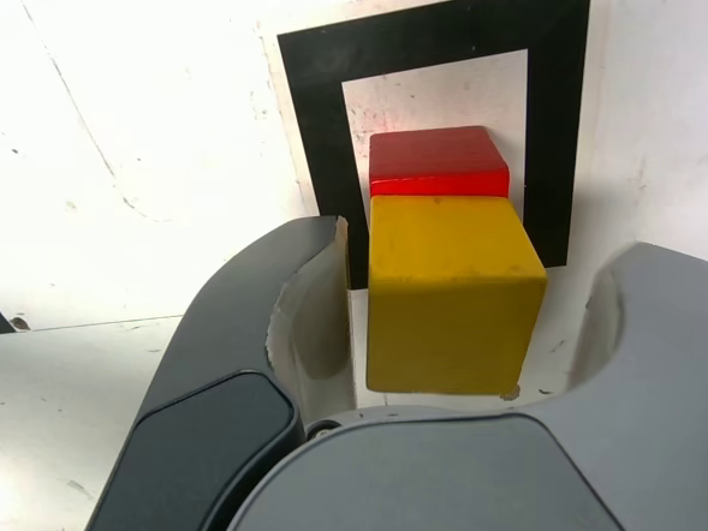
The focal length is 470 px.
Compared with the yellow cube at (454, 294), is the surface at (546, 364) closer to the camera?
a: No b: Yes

a

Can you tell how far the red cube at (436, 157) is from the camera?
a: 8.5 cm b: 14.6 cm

b

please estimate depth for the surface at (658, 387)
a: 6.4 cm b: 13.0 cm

a

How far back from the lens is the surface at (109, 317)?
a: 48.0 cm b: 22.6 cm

b

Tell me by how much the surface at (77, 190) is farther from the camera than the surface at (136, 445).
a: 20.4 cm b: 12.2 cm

b

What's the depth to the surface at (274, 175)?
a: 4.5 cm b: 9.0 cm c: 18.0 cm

c

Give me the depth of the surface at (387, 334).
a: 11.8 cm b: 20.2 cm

a

